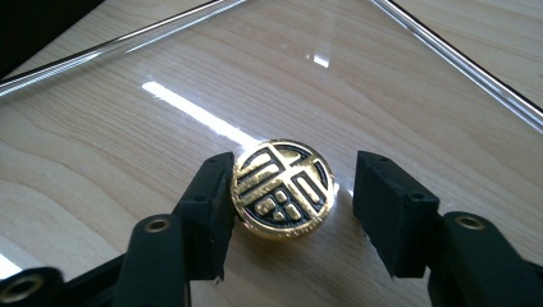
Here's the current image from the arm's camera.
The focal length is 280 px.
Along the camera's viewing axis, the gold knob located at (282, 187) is 9 cm out.
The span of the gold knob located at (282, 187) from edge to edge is 3 cm.
